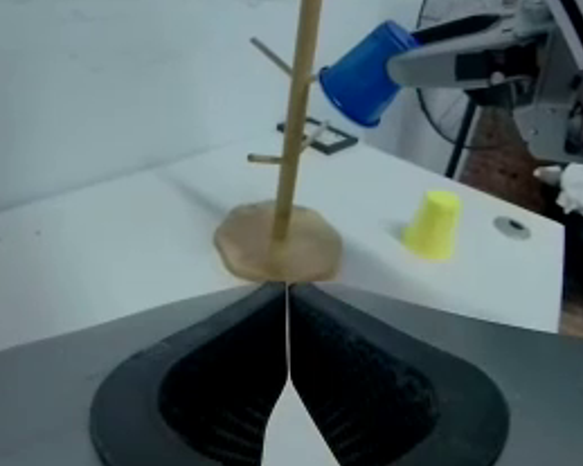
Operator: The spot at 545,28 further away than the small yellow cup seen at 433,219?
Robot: No.
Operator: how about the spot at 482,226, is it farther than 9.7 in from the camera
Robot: Yes.
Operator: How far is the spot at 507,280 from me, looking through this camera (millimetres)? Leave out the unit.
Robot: 438
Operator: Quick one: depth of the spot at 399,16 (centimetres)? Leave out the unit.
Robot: 93.4
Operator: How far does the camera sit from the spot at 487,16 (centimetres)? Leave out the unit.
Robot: 21.9
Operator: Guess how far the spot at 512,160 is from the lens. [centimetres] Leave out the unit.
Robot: 176.0
